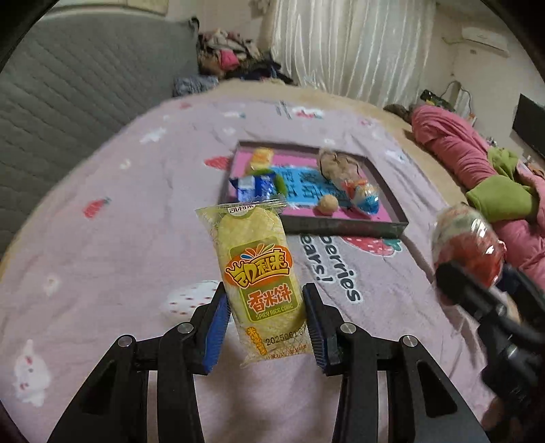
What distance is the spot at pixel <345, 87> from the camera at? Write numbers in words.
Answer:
Two thousand twenty-two millimetres.
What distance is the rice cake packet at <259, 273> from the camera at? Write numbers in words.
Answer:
One hundred six millimetres.
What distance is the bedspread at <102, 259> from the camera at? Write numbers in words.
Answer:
Two hundred sixteen millimetres.
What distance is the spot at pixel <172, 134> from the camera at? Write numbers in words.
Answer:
Four hundred seventy-six millimetres.
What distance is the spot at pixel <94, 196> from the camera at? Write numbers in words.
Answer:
Two hundred eighty-seven millimetres.
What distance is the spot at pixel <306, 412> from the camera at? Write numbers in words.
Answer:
One hundred thirty-five millimetres.
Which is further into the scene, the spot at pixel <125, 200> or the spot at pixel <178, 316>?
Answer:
The spot at pixel <125, 200>.
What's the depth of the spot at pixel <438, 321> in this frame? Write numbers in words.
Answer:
Two hundred two millimetres.
